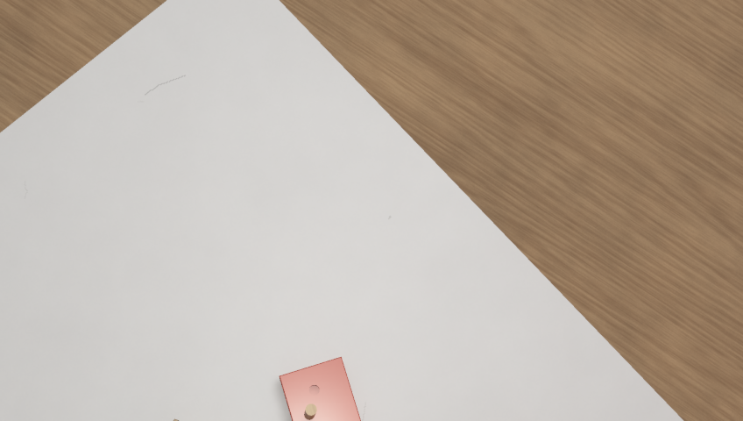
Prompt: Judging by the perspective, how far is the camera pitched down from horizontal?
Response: 76 degrees.

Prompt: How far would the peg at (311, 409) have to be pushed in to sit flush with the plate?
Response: 0.06 m.

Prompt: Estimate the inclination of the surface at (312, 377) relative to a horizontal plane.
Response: 0 degrees.

